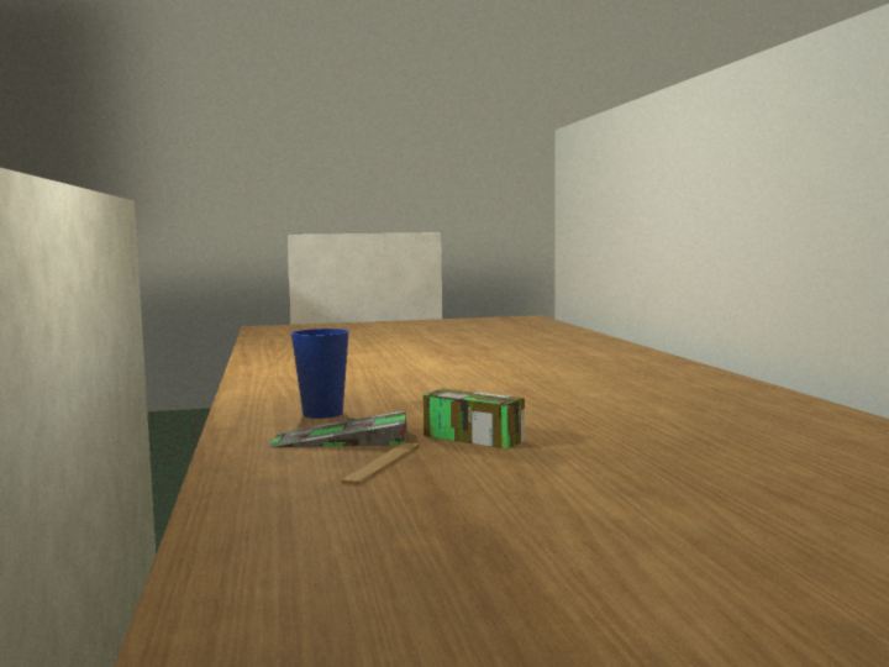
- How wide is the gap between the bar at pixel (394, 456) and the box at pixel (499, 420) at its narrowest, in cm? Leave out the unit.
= 3.8
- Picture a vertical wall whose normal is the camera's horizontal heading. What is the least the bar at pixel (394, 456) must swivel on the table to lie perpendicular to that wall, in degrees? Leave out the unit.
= 21
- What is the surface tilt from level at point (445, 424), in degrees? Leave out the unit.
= 90
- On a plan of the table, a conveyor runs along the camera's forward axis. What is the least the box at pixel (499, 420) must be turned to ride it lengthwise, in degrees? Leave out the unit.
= 55
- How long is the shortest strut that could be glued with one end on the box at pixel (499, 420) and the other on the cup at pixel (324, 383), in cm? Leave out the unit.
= 13.9
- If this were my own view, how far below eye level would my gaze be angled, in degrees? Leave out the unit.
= 7
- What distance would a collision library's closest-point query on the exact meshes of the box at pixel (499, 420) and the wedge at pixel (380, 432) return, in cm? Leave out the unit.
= 1.9
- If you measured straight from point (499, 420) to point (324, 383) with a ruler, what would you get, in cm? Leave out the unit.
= 24.1
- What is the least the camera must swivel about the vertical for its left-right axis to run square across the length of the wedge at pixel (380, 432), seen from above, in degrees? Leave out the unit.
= 89
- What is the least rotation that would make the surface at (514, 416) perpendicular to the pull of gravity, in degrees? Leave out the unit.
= 90
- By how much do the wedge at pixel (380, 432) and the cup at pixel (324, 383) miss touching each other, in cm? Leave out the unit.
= 6.6
